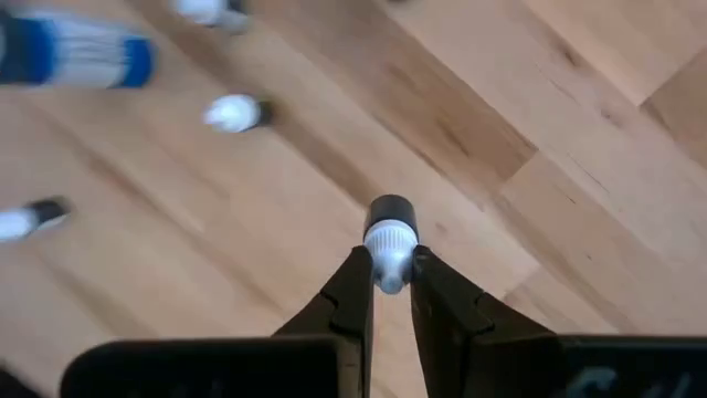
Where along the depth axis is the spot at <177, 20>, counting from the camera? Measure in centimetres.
19.6 cm.
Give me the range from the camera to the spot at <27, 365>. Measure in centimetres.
29.8 cm.
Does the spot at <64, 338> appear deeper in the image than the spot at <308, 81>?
Yep.
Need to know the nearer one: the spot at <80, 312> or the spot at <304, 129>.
The spot at <304, 129>.
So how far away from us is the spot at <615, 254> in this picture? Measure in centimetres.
19.4 cm.
